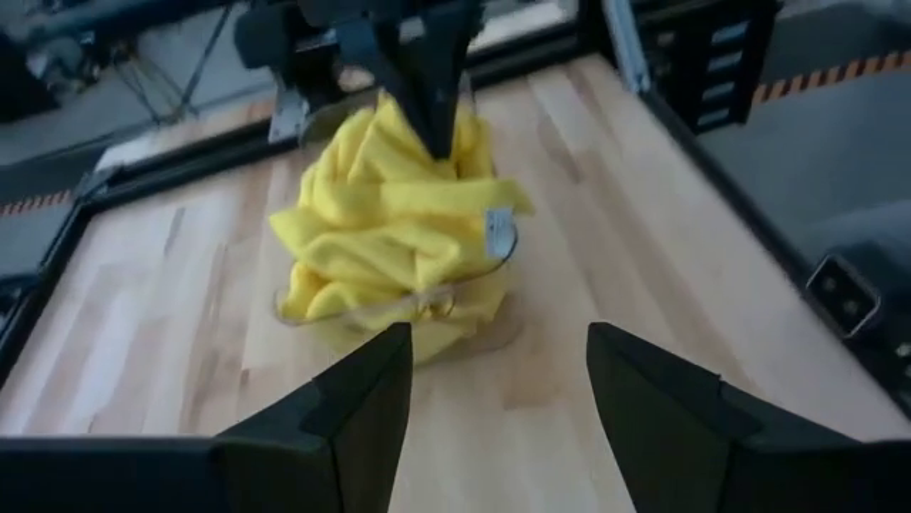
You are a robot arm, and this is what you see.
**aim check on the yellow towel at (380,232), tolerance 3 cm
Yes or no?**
no

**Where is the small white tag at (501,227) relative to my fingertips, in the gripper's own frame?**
Shift 1.7 cm right, 2.7 cm down and 19.4 cm forward.

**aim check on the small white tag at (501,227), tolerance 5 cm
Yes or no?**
yes

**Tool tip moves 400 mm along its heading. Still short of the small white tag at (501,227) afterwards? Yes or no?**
no

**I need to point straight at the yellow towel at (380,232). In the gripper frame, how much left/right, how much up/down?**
The in-plane displacement from the gripper axis to the yellow towel at (380,232) amounts to 6.5 cm left and 3.5 cm down.

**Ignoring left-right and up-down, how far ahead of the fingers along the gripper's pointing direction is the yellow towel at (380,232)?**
The yellow towel at (380,232): 20.8 cm.

